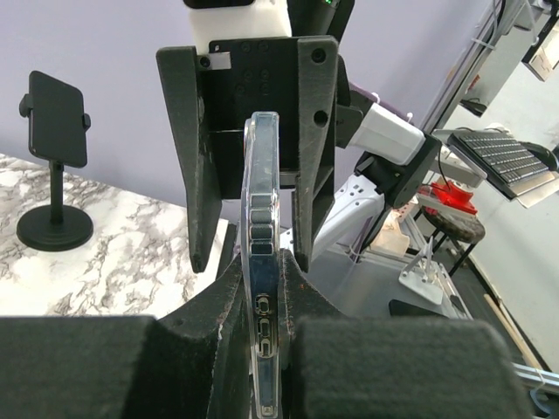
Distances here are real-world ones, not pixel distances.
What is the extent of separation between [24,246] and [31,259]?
0.033m

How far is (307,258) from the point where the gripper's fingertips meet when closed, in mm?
28

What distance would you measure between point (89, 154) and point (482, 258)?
2895 millimetres

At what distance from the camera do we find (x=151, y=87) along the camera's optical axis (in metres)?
0.667

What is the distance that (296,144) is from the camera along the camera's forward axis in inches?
7.80

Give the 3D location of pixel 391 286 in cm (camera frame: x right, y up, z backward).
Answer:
(25.9, -17.3, -81.0)

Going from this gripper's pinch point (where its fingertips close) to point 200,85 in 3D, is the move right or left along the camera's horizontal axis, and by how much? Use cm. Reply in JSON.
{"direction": "left", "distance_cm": 3.9}

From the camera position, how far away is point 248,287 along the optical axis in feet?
0.337

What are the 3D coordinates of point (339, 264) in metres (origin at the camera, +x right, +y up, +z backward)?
(0.134, -0.119, -0.808)

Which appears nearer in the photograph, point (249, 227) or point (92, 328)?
point (92, 328)

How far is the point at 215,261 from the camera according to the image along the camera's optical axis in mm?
680

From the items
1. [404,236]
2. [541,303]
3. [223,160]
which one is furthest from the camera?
[541,303]

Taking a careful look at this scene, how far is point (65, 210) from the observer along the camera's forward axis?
618 millimetres

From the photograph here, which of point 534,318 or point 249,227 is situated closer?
point 249,227

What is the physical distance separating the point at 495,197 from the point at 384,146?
279.6 cm

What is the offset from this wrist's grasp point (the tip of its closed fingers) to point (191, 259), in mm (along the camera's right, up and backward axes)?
(-38, -4, -21)

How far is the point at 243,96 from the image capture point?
19.7 cm

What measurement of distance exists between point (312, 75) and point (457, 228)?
2.002 metres

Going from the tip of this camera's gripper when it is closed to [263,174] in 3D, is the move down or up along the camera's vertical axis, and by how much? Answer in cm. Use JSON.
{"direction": "up", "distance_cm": 3.1}

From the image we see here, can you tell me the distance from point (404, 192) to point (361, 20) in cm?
32.3

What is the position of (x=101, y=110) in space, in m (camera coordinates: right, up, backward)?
(-0.368, 0.211, -0.691)

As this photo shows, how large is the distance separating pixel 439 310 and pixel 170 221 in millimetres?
643

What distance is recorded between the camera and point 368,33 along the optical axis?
24.14 inches

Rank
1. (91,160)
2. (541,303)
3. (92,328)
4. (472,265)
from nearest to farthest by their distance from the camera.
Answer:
1. (92,328)
2. (91,160)
3. (541,303)
4. (472,265)

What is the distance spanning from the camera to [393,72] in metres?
0.651

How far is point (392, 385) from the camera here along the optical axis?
0.030m

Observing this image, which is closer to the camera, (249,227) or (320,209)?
(249,227)
